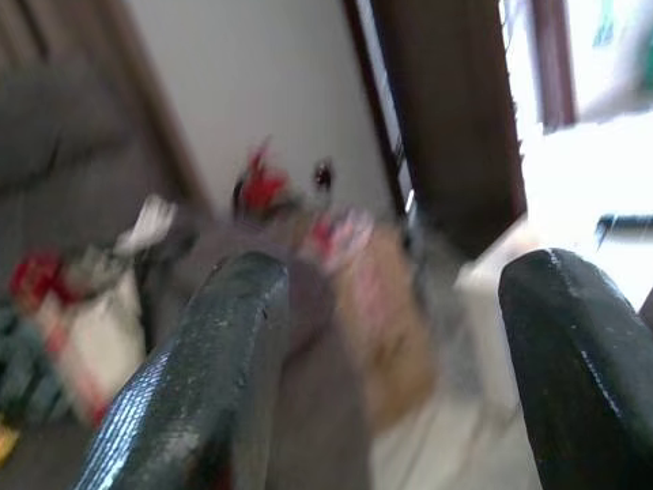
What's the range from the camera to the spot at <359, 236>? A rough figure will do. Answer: approx. 110 centimeters
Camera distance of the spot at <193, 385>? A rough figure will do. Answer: approx. 6 centimeters
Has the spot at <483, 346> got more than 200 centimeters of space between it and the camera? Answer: no
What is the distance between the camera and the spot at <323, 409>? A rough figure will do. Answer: approx. 85 centimeters
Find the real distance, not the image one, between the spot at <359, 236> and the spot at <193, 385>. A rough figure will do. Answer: approx. 104 centimeters
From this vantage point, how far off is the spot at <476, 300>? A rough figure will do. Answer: approx. 102 centimeters
